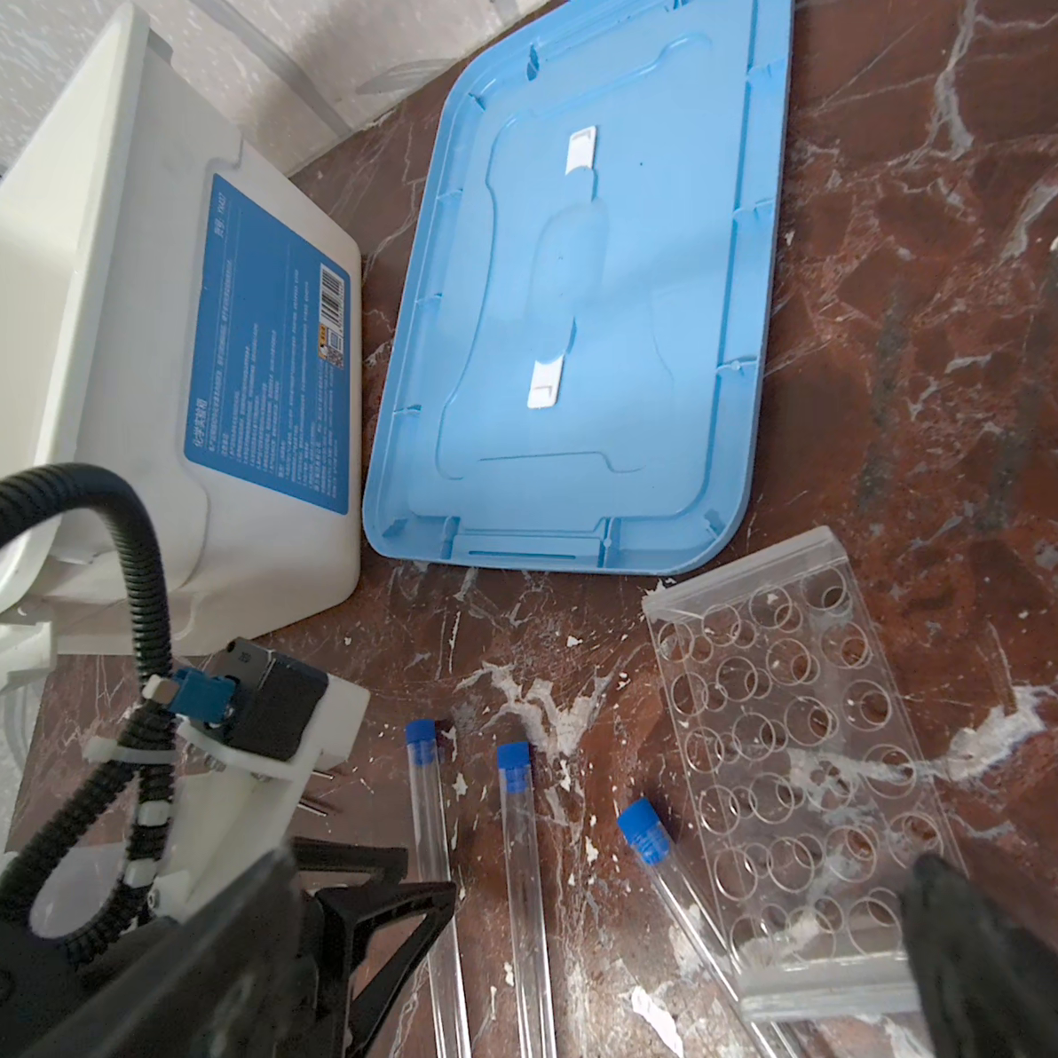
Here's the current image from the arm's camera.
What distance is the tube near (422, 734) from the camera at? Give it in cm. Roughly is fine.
32 centimeters
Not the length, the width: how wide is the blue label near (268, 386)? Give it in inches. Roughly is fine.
4 inches
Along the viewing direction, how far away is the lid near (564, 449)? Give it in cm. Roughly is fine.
32 centimeters
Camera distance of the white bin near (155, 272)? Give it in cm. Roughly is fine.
31 centimeters
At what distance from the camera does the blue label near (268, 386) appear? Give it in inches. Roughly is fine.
14 inches
